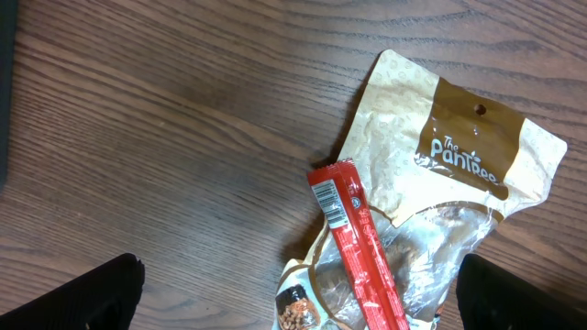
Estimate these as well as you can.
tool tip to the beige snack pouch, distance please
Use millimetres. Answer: 150 millimetres
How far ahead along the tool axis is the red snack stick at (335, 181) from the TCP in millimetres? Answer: 105 millimetres
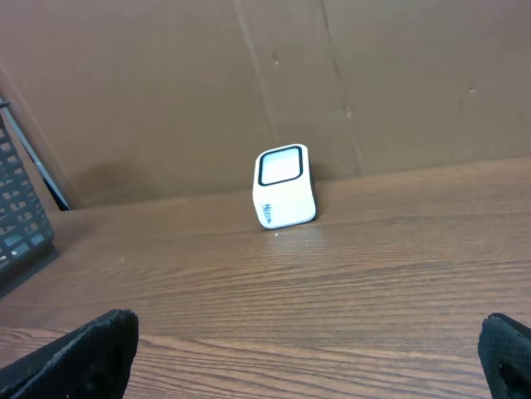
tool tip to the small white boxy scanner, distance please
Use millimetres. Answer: 438 millimetres
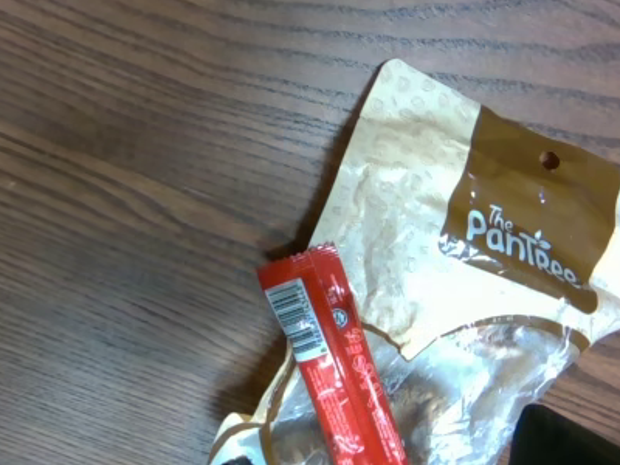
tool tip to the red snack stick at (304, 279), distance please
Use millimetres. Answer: 112 millimetres
